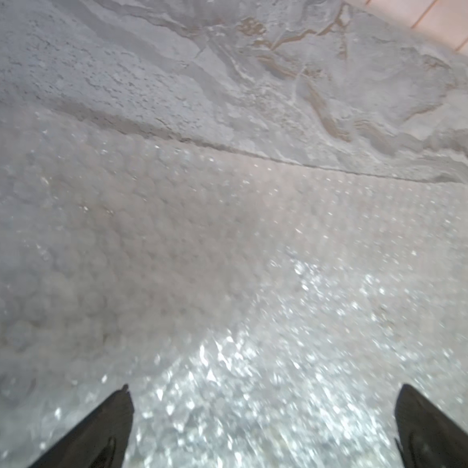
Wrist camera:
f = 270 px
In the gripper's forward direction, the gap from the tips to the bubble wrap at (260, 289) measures 0.081 m.
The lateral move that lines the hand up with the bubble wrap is 0.002 m to the left.
